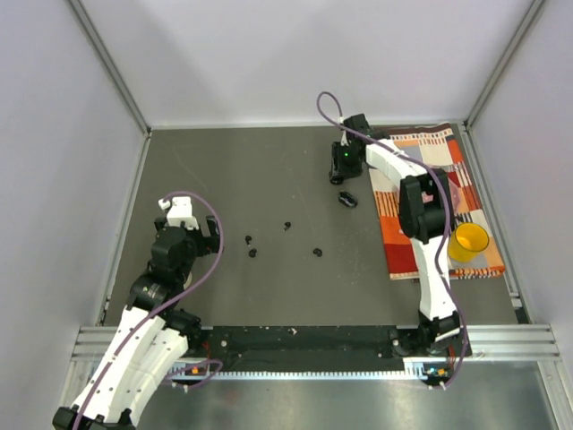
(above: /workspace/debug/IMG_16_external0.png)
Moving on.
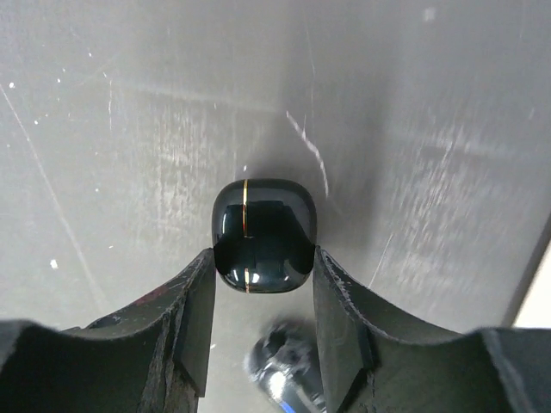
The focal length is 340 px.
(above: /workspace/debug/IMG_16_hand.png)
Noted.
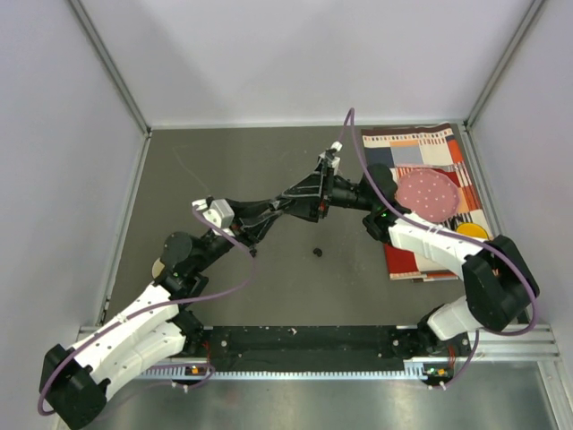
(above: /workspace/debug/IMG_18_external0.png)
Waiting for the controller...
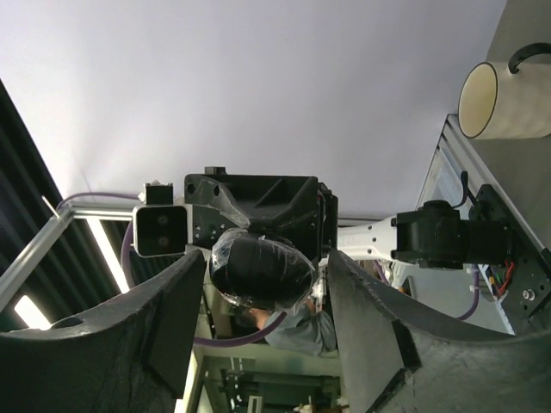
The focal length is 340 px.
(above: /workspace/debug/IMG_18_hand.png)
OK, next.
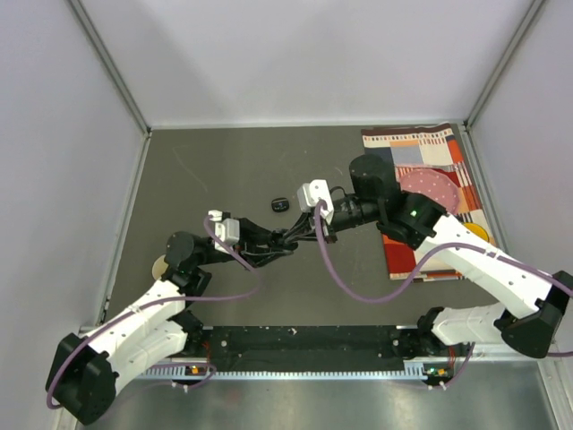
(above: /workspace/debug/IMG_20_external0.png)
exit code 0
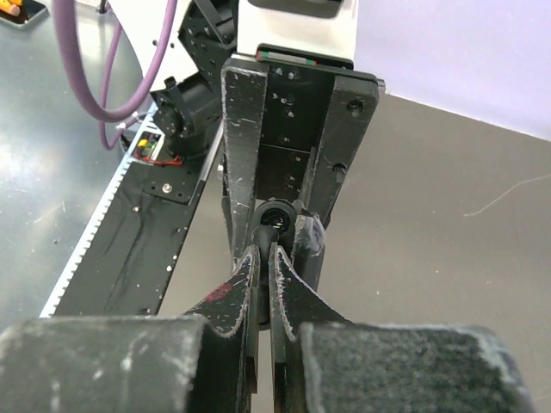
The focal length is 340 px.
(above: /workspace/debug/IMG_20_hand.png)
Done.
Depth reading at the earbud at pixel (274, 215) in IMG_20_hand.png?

About 16.7 cm.

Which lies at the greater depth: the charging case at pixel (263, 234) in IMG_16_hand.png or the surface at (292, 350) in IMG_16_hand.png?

It would be the surface at (292, 350) in IMG_16_hand.png.

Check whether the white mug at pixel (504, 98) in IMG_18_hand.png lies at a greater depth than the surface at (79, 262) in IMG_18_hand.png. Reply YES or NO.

NO

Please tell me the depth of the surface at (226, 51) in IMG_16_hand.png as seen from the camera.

13.8 cm, roughly.

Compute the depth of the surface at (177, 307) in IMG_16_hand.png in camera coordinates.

Maybe 8.4 cm.

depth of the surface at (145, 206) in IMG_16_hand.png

17.8 cm, roughly.

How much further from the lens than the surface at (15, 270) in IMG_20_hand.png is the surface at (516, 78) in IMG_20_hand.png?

About 22.4 cm further away.

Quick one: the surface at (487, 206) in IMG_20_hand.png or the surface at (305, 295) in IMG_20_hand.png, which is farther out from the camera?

The surface at (487, 206) in IMG_20_hand.png is the more distant one.

